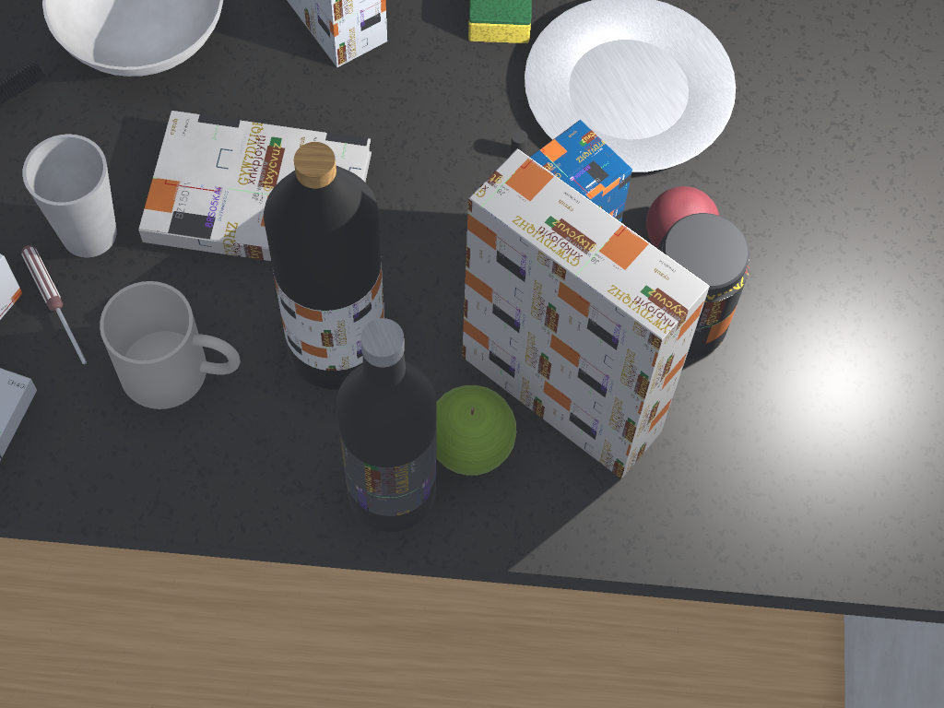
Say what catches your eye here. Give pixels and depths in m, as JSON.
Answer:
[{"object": "plate", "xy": [632, 80], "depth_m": 1.592}, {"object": "book", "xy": [228, 181], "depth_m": 1.511}]

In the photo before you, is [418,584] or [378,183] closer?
[378,183]

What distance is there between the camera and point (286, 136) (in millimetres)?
1533

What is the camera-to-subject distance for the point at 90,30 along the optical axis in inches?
62.92

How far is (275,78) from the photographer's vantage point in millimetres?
1589

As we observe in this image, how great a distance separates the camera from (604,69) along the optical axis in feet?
5.24

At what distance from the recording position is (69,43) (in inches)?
61.49

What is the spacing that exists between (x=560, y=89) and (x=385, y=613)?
0.85 m

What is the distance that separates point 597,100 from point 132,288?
1.612 ft

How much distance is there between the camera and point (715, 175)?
1.55 m

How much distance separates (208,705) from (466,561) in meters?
0.83

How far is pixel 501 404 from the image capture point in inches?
54.40

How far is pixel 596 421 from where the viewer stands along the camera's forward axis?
1.36 metres

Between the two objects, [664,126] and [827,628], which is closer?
[664,126]

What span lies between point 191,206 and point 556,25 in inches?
15.82

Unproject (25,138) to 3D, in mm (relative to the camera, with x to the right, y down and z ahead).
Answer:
(-423, -204, 1553)

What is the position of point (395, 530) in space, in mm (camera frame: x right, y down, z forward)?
(-65, 150, 1392)

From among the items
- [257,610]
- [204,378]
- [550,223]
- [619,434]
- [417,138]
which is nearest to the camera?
[550,223]
